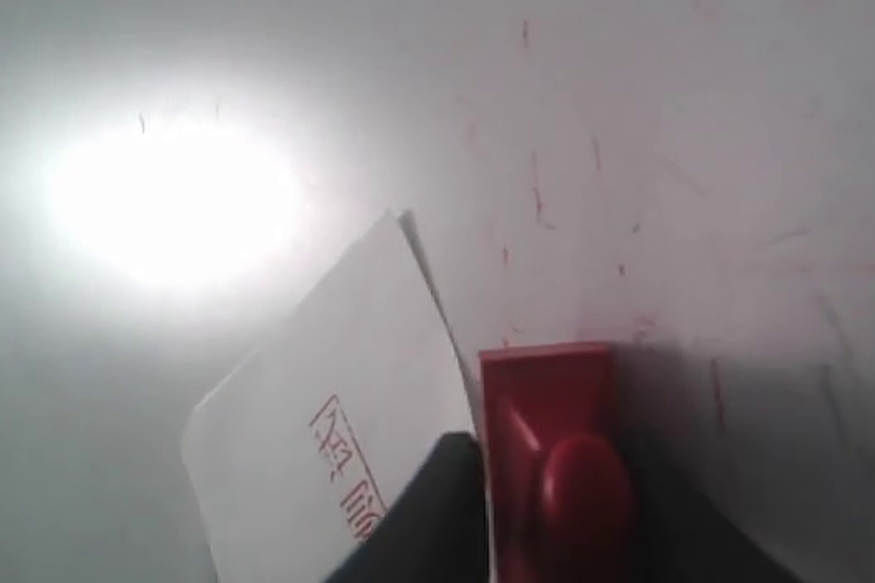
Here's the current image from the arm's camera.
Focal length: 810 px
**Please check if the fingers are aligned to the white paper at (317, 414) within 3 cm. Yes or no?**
No

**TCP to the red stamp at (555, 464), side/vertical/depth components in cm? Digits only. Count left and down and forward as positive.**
[-0.2, -2.0, -1.5]

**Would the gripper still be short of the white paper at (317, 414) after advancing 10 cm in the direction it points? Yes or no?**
No

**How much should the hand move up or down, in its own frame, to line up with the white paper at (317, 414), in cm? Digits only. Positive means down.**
2.2

